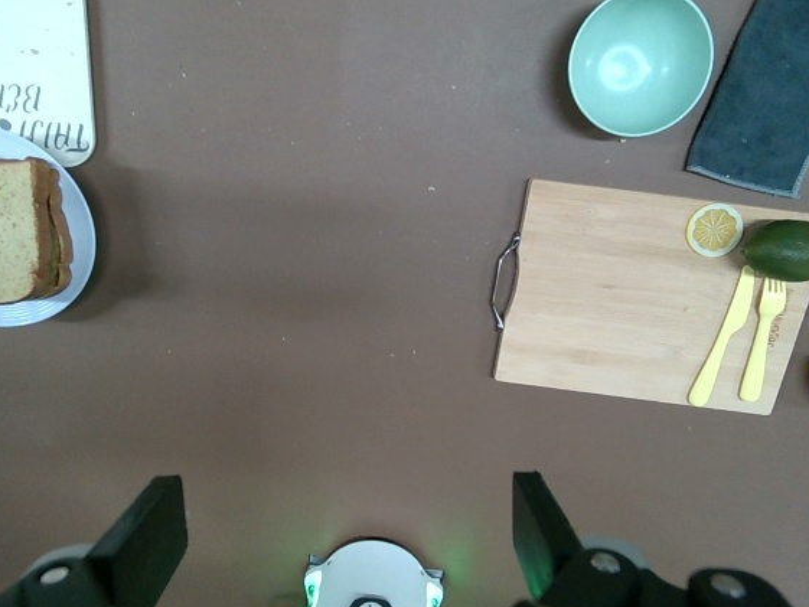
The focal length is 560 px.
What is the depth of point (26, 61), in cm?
60.1
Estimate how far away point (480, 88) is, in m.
0.58
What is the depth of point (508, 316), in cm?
64.0
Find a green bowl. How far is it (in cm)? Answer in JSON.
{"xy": [640, 54], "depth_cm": 55.8}
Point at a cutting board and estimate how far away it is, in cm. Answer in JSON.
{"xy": [616, 312], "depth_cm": 63.0}
